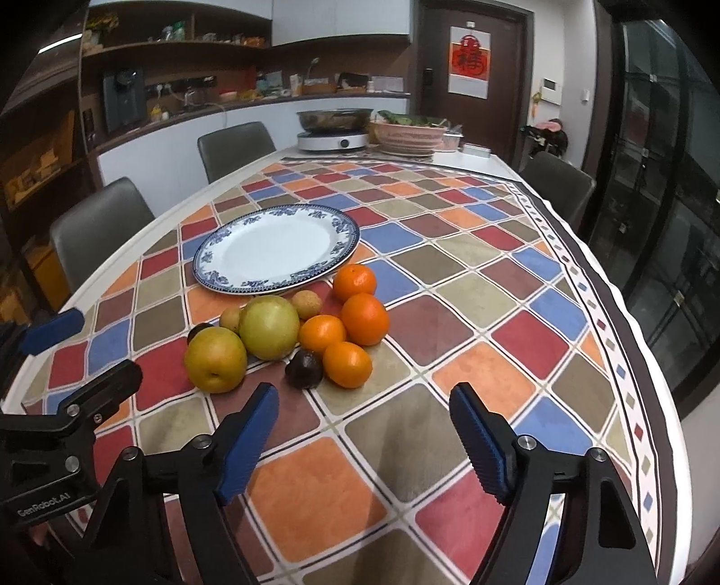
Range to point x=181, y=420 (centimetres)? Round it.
17 cm

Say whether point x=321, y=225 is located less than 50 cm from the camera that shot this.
yes

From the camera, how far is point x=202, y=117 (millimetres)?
940 mm

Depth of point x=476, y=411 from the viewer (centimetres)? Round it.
9 cm

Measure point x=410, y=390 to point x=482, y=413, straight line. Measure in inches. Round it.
5 in

